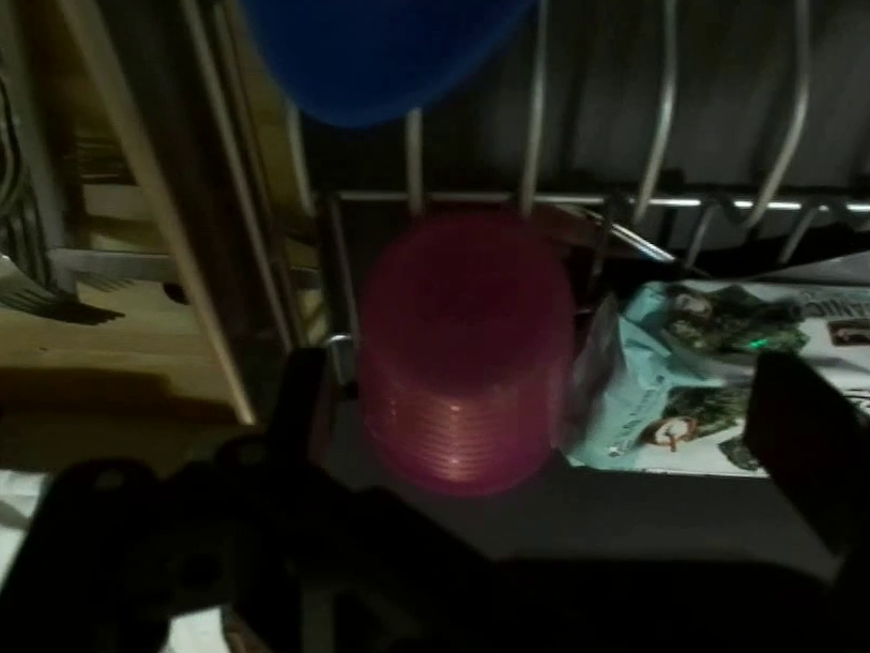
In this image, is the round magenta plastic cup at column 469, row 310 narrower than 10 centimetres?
Yes
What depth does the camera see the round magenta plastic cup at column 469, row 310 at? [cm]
Around 20.8 centimetres.
